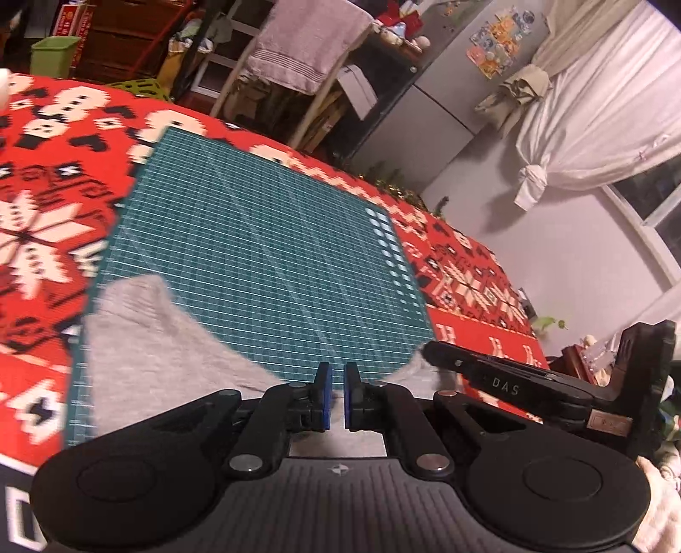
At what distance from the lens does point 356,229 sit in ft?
1.122

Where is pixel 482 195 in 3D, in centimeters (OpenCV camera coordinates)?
(74.5, -53.6, 149.1)

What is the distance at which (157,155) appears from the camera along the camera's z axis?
9.02 inches

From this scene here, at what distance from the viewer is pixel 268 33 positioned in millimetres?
720

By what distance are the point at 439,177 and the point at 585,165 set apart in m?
0.947

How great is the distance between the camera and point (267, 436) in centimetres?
6.8

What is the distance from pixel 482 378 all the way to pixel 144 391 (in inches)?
7.79

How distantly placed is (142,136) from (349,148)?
1.420 meters

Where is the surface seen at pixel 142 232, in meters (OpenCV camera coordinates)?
(-0.134, -0.044, 0.182)

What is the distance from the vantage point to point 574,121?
923 mm

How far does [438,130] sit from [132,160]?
1583 millimetres

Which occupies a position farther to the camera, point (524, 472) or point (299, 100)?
point (299, 100)

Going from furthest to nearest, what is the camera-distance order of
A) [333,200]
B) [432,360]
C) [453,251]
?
[453,251], [333,200], [432,360]

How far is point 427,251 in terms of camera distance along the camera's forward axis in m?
0.423

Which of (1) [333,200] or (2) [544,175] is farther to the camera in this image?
(2) [544,175]

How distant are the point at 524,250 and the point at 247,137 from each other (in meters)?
1.330

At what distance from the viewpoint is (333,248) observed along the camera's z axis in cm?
29.7

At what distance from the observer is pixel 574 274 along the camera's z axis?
1.037 m

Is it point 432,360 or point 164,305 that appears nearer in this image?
point 164,305

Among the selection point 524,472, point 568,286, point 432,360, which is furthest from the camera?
point 568,286

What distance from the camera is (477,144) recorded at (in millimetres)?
1528

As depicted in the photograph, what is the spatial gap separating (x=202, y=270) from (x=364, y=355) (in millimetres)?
134

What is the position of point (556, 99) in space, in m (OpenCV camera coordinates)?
(1.032, -0.943, 1.022)
